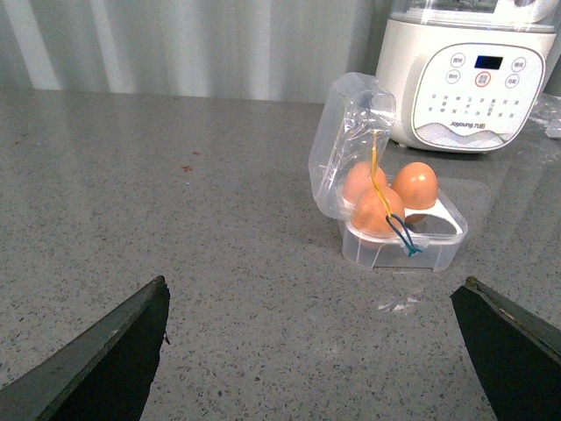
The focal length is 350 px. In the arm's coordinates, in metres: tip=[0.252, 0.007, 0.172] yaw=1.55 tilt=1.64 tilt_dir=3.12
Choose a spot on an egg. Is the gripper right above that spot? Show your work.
Egg: at (359, 180)
Where the gripper would land: below the picture
Gap right in the picture ≈ 0.055 m
Gap up in the picture ≈ 0.170 m
Picture right, in the arm's axes = (cos(yaw), sin(yaw)) = (cos(1.55), sin(1.55)) = (0.021, 1.000)
Picture up, in the arm's axes = (-sin(yaw), cos(yaw)) = (-1.000, 0.021)
Move = gap right * picture right + gap up * picture up = 0.055 * (0.021, 1.000) + 0.170 * (-1.000, 0.021) = (-0.169, 0.059) m
Target = tip + move = (0.252, 0.007) + (-0.169, 0.059) = (0.083, 0.066) m
Distance to move = sqrt((-0.169)^2 + 0.059^2) = 0.179 m
Lined up (within 0.02 m)? 0.179 >= 0.02, so no
